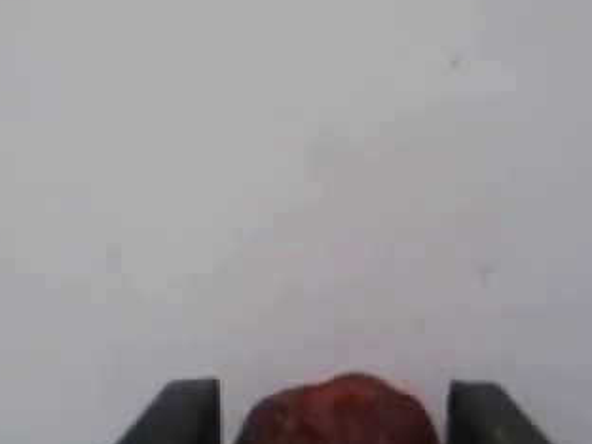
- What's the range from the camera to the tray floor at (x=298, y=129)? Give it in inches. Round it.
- Approximately 5in.
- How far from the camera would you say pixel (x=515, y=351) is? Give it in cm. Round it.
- I'd estimate 13cm.
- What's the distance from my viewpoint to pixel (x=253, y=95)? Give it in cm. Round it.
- It's about 13cm away.
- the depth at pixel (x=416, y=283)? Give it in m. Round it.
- It's about 0.13m away.
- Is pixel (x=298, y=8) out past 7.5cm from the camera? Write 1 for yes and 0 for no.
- 1
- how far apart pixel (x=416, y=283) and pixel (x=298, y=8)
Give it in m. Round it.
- Straight line: 0.04m.
